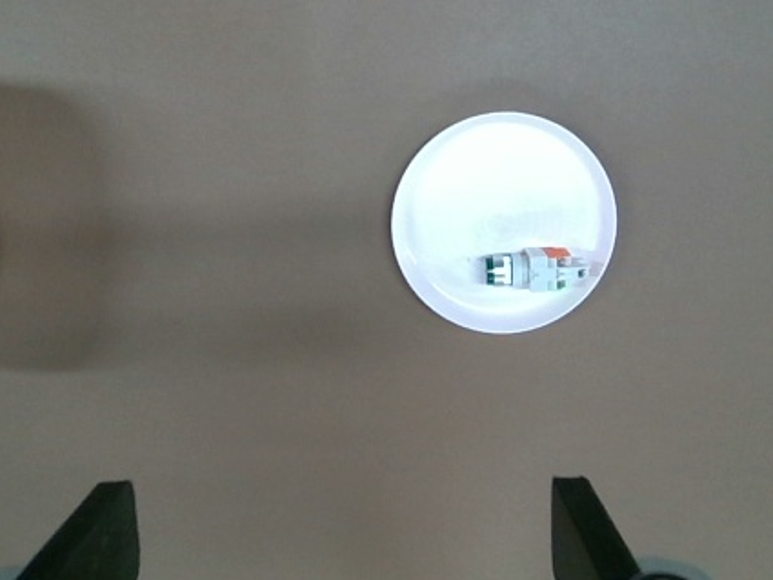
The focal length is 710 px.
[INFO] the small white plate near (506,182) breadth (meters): 0.186
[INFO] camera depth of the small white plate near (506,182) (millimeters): 589
